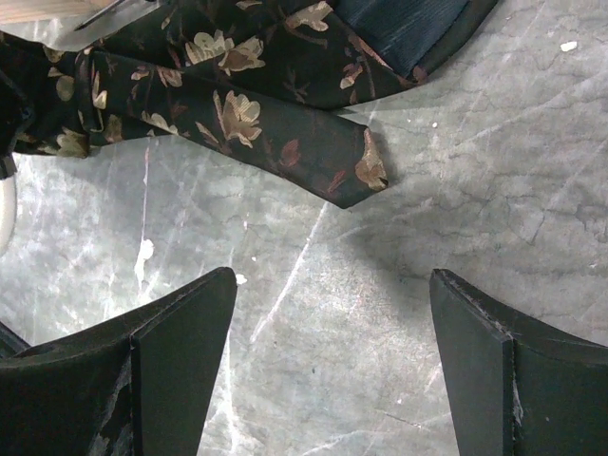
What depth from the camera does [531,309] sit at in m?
0.134

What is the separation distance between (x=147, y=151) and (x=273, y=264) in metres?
0.112

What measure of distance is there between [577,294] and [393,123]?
0.089 metres

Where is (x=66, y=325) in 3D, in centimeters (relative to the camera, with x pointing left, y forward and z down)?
(18.2, 33.6, 7.5)

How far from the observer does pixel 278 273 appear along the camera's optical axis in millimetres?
201

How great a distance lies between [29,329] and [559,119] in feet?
1.383

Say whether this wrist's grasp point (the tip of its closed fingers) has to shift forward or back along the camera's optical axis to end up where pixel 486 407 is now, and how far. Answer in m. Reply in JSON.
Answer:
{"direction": "back", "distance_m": 0.062}

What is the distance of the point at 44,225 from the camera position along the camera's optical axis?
0.342 metres

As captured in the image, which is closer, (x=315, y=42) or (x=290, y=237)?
(x=315, y=42)

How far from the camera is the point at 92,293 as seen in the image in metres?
0.307

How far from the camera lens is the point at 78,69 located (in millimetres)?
248

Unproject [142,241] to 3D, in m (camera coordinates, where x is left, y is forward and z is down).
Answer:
(0.098, 0.265, 0.008)

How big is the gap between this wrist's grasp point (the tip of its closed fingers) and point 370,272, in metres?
0.028

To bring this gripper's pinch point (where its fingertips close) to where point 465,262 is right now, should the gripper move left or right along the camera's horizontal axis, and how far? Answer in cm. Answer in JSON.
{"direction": "right", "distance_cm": 4.9}

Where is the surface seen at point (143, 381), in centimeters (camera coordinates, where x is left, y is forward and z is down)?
(3.3, 8.9, 3.2)

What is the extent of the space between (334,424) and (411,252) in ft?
0.297

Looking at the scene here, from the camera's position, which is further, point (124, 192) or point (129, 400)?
point (124, 192)

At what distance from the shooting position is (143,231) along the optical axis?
26.3 centimetres

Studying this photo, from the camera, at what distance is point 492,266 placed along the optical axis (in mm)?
140

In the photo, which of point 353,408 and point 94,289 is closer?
point 353,408

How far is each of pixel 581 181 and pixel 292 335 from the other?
0.454 ft

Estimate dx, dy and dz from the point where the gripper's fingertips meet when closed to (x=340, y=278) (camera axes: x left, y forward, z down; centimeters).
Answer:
(-0.6, 3.1, 0.4)

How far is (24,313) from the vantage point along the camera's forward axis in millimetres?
380

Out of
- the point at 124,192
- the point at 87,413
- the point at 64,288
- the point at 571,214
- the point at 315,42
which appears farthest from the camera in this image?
the point at 64,288

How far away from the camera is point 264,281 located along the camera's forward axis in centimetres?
20.7

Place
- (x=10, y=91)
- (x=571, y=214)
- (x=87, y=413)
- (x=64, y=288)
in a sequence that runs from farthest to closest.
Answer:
(x=64, y=288) → (x=10, y=91) → (x=571, y=214) → (x=87, y=413)

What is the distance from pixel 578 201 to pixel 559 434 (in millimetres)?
90
